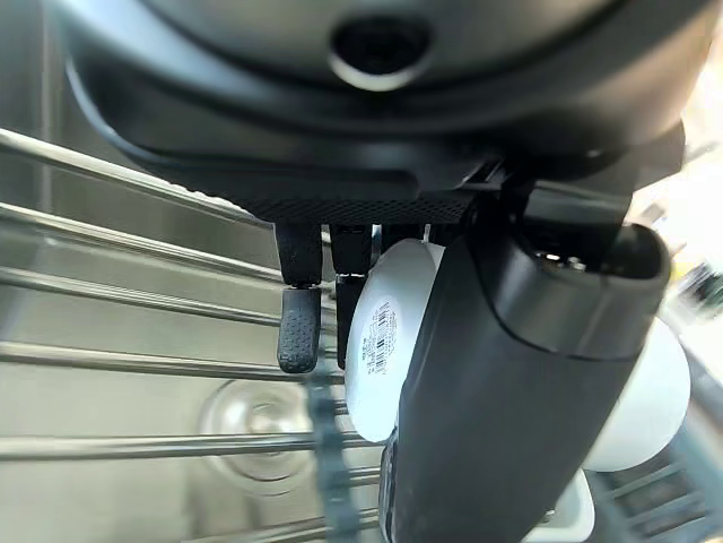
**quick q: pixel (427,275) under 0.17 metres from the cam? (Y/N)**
Y

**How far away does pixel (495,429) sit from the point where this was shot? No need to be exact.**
6 centimetres

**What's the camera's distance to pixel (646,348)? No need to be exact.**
10 centimetres

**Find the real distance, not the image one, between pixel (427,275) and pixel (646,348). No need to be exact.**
7 centimetres

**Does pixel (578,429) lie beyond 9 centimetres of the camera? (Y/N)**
N

